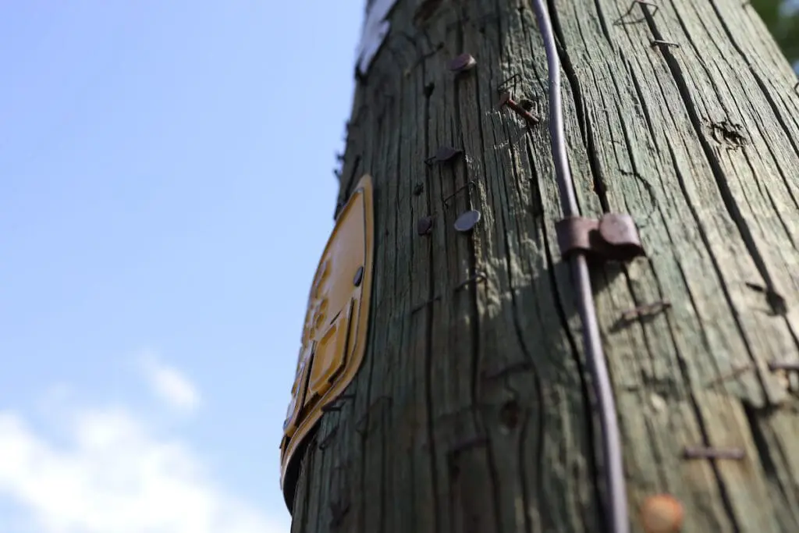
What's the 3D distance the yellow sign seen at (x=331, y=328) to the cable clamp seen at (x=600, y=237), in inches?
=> 6.8 inches.
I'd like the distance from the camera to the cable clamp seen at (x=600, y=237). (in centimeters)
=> 47.0 centimeters.
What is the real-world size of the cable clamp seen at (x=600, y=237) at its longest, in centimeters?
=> 3.3 centimeters.
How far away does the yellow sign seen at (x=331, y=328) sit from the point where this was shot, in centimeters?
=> 59.3 centimeters.
